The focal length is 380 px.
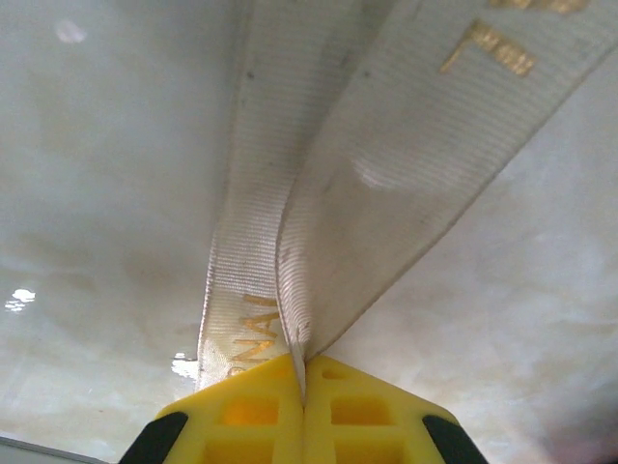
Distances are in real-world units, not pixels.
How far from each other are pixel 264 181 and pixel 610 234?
6.5cm

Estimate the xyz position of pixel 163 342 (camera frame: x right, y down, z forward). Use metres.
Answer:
(-0.033, 0.025, 0.089)

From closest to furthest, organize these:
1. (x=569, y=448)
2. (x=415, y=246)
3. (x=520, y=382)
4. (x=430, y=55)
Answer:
1. (x=430, y=55)
2. (x=415, y=246)
3. (x=520, y=382)
4. (x=569, y=448)

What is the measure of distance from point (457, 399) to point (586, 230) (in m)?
0.066

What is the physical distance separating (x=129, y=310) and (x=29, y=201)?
3.0 centimetres

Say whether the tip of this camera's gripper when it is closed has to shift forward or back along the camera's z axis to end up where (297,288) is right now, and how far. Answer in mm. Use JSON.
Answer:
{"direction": "back", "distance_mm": 19}

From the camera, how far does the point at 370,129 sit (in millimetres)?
55

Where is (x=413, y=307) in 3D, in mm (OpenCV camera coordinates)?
(24, 16, 83)

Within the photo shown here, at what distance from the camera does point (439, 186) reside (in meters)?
0.062

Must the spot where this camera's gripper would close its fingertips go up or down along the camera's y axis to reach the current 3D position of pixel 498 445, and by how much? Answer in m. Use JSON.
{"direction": "down", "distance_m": 0.043}

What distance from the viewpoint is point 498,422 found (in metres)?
0.125

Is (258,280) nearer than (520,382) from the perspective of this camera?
Yes

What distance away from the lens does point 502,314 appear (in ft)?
0.281

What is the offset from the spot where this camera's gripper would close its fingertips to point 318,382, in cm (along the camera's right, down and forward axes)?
(0.2, -0.5, -1.9)

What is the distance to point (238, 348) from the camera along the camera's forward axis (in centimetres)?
8.9

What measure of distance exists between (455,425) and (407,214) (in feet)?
0.117

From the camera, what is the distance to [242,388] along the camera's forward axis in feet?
0.240

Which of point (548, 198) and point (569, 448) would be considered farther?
point (569, 448)

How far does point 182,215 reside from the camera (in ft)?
0.211

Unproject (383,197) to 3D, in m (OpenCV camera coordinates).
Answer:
(0.013, -0.006, 0.063)

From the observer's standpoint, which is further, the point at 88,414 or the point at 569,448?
the point at 569,448

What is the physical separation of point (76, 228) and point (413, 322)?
71 millimetres

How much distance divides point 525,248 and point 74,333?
0.097m

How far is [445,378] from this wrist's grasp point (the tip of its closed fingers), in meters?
0.040

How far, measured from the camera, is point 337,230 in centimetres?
6.7

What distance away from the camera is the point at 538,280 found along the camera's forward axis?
3.09 inches

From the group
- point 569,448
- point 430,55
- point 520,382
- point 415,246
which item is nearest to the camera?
point 430,55
